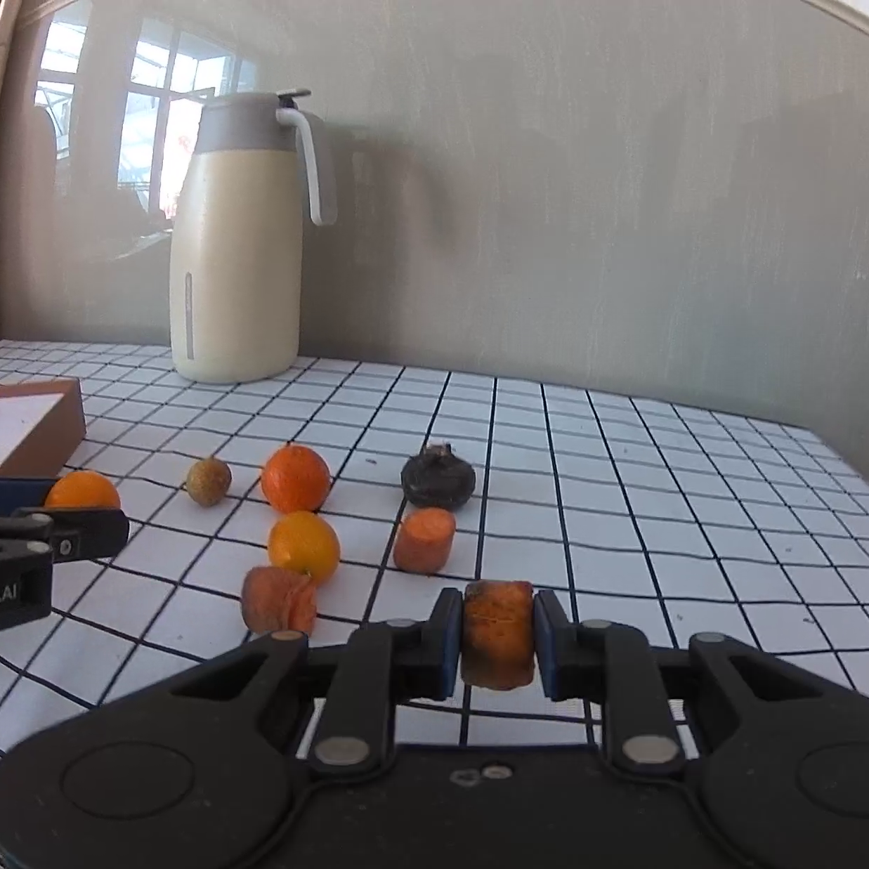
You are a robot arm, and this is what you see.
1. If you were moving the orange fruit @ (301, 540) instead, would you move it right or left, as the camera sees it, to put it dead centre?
right
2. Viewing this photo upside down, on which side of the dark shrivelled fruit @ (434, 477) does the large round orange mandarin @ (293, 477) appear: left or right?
right
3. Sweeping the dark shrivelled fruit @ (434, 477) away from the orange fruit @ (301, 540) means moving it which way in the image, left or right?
right
